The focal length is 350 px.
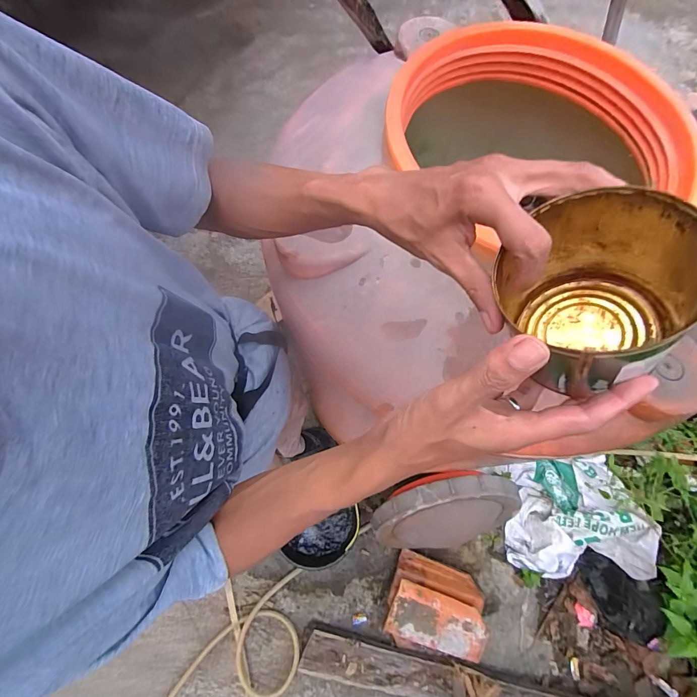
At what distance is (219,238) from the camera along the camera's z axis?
62.34 inches

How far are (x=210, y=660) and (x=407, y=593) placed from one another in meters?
0.677

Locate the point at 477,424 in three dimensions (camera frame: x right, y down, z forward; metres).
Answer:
(0.082, 0.048, 0.224)

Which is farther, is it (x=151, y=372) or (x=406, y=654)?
(x=406, y=654)

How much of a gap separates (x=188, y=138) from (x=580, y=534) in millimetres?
1519

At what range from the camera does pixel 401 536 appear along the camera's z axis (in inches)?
43.48

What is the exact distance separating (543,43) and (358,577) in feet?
4.817

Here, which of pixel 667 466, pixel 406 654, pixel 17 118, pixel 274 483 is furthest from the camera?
pixel 406 654

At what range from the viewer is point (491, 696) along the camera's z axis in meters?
1.070

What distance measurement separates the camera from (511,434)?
0.227m

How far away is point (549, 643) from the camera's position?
1169mm

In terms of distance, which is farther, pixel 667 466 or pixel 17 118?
pixel 667 466

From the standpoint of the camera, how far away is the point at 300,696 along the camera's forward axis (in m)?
1.137

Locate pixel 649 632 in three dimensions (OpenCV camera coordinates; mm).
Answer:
(987, 933, 1158)

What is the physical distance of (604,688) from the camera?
1.127m

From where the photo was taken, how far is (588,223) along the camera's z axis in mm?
228

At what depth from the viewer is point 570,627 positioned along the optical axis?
3.876 feet

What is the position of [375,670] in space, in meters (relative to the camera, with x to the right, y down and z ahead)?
(0.087, 1.014, 1.111)

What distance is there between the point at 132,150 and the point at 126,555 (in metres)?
0.287

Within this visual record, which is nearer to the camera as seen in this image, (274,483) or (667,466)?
(274,483)

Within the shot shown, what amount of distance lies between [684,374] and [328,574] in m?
1.214

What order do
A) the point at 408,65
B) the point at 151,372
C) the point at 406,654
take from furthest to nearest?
the point at 406,654 → the point at 408,65 → the point at 151,372

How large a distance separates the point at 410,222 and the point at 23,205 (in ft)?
0.717
